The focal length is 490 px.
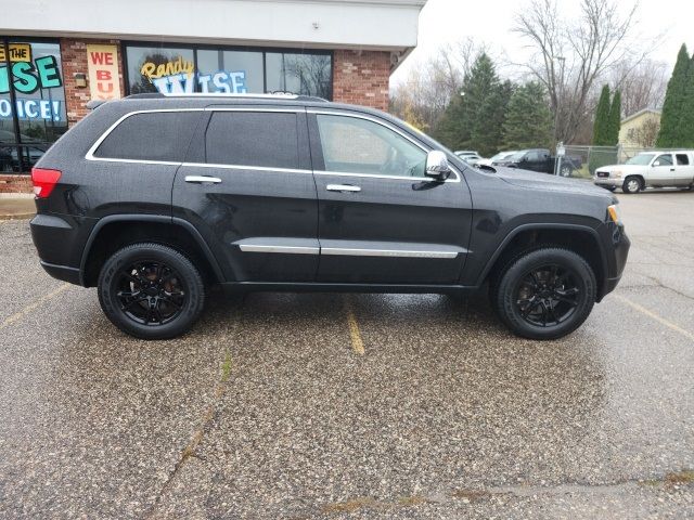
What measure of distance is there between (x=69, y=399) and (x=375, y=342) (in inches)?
84.0

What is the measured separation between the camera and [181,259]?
12.3 ft

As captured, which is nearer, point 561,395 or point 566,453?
point 566,453

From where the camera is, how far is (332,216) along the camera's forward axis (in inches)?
146

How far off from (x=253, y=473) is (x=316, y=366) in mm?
1176

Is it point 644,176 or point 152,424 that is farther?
point 644,176

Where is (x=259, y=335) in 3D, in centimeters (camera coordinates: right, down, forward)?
(-71, 62, 404)

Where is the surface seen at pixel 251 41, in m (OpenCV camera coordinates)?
(-2.05, -4.66, 10.55)

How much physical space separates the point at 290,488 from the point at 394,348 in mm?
1704

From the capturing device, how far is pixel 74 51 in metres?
10.8

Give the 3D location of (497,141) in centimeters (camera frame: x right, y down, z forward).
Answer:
(1405, -1111, 4625)

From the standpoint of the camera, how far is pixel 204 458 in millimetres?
2490

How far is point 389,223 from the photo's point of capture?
3754mm

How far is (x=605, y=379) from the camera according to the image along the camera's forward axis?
3410 mm

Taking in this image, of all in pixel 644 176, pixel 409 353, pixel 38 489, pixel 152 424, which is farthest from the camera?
pixel 644 176

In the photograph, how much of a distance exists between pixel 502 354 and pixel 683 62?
33325mm

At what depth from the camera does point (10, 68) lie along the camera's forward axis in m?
11.0

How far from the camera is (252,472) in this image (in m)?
2.39

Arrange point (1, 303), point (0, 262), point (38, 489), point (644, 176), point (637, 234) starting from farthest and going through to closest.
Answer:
point (644, 176) → point (637, 234) → point (0, 262) → point (1, 303) → point (38, 489)

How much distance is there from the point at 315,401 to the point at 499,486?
1.18m

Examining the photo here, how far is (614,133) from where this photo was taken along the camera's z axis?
35125 millimetres

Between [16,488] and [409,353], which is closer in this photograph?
[16,488]

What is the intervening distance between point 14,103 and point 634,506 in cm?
1340
